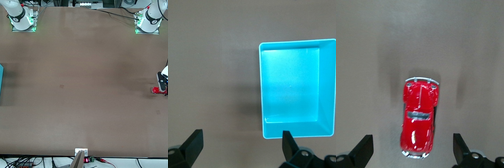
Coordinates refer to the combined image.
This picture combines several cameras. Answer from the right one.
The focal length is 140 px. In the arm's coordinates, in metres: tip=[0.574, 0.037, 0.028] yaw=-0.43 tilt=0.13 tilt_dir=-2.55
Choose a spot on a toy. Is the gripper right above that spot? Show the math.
Toy: pixel (419, 119)
Where the gripper would land: (414, 136)
Gap right in the picture ≈ 0.007 m
Gap up in the picture ≈ 0.023 m
Picture right, in the arm's axes = (cos(yaw), sin(yaw)) = (cos(-0.43), sin(-0.43)) = (0.909, -0.417)
Picture up, in the arm's axes = (-sin(yaw), cos(yaw)) = (0.417, 0.909)
Move = gap right × picture right + gap up × picture up = 0.007 × (0.909, -0.417) + 0.023 × (0.417, 0.909) = (0.016, 0.018) m
Target = tip + move = (0.574, 0.037) + (0.016, 0.018) = (0.590, 0.055) m
Distance to move = √(0.016² + 0.018²) = 0.024 m
Lined up (within 0.02 m)? 0.024 ≥ 0.02, so no
